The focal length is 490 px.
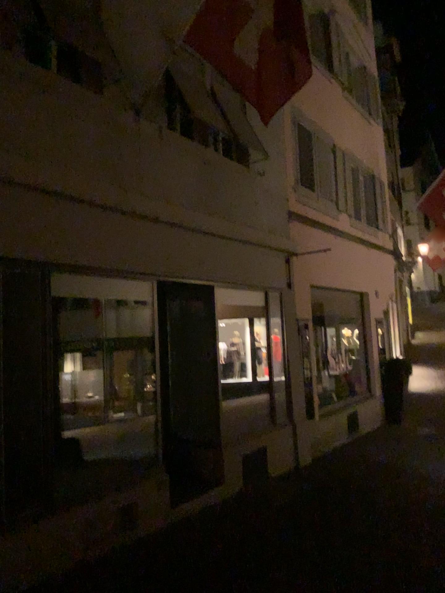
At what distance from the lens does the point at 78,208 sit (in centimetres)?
412

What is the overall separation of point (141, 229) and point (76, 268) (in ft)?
2.87

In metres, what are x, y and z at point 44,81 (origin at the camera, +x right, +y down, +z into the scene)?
(-1.42, -1.67, 3.94)

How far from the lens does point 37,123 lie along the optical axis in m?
3.82

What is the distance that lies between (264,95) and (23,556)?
382 centimetres

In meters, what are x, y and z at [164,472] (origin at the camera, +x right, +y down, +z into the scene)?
(-0.54, 1.73, 4.68)

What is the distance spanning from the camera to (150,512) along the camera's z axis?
14.7ft

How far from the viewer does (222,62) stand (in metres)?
4.28

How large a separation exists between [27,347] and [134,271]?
1314 millimetres

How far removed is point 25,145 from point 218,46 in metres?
1.87

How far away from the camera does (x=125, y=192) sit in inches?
181

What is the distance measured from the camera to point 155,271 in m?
4.84

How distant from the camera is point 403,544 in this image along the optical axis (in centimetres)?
425

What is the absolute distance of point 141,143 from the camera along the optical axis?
489 centimetres

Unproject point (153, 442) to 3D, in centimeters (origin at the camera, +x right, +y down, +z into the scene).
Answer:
(-65, 144, 467)

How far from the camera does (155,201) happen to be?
4.89 meters
